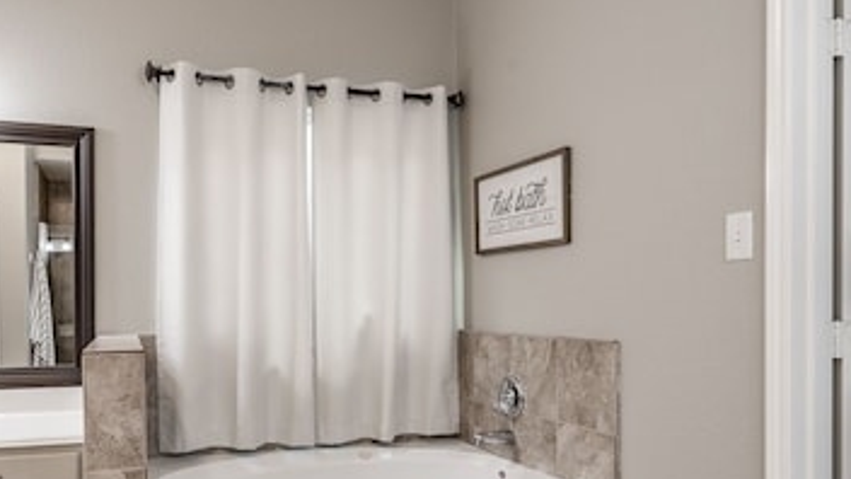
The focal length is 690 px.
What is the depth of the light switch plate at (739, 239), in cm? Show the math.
Opposite edges: (739, 210), (739, 261)
Real span ≈ 12.5 cm
Apparent span = 261 - 210 = 51 px
Distance from the camera = focal length × real span / apparent span = 690 × 12.5 / 51 = 169.1 cm
